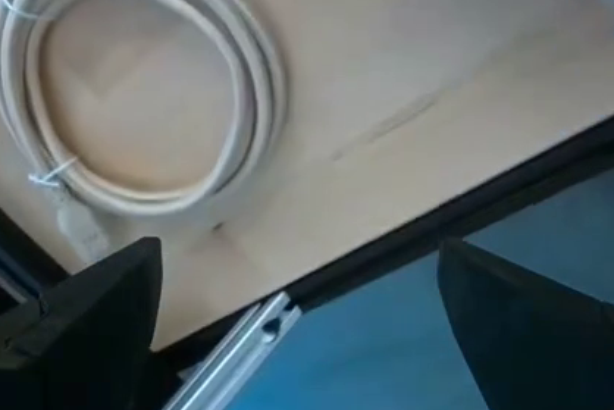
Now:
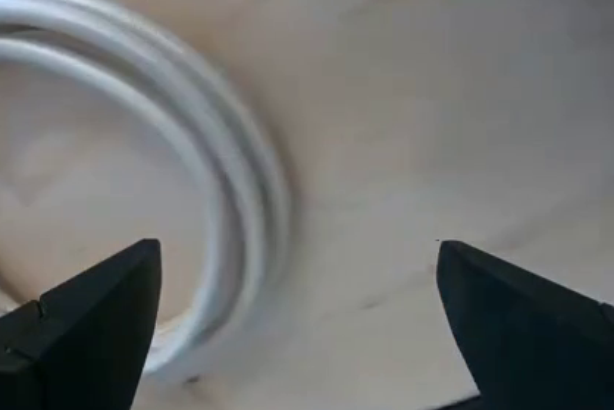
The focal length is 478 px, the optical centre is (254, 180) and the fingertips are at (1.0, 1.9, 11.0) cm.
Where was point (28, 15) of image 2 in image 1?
out of view
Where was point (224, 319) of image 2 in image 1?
[238, 172]
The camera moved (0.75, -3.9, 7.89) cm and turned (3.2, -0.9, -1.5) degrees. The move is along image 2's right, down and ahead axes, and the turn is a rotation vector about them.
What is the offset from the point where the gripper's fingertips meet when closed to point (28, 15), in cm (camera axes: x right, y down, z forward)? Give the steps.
In image 1: out of view, so can't triangulate
Estimated depth ≈ 11.8 cm
Right of the camera = (x - centre x) × depth / focal length = (28 - 254) × 11.8 / 478 = -5.6 cm
Down from the camera = (y - centre y) × depth / focal length = (15 - 180) × 11.8 / 478 = -4.1 cm
Offset = (right, down, depth) - fingertips = (-5.6, -4.1, 11.8) - (1.0, 1.9, 11.0) = (-6.6, -6.0, 0.8) cm
Is that point where the fingertips would close? no
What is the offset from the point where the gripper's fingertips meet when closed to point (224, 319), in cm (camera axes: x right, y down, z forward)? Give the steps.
In image 1: (238, 172)
Lens distortion: small
With the camera's turn undone = (238, 172) rotated by (-3.2, 0.9, 1.5) degrees = (245, 198)
Disparity in y = 198 - 319 = -121 px
Pixels from centre = 198 - 180 = 18 px
Depth = (focal length × move down - pixels from centre × move ahead) / disparity = (478 × (-3.9) - 18 × 7.89) / (-121) = (-1864.2 - 142.02) / (-121) = -2006.22 / (-121) = 16.6 cm
Right of the camera = (x - centre x) × depth / focal length = (224 - 254) × 16.6 / 478 = -1.0 cm
Down from the camera = (y - centre y) × depth / focal length = (319 - 180) × 16.6 / 478 = 4.8 cm
Offset = (right, down, depth) - fingertips = (-1.0, 4.8, 16.6) - (1.0, 1.9, 11.0) = (-2.0, 2.9, 5.6) cm
Is that point where the fingertips would close? no
